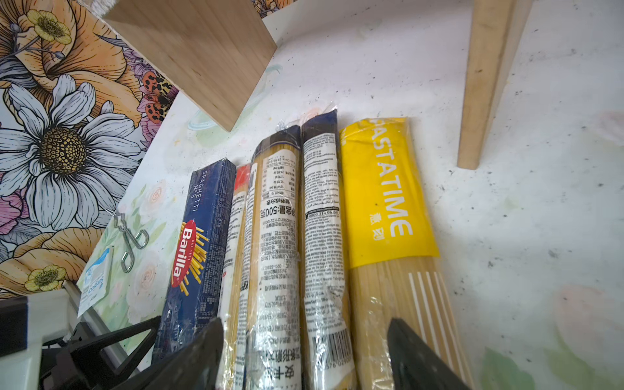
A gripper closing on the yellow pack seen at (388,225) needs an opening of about 6 centimetres.
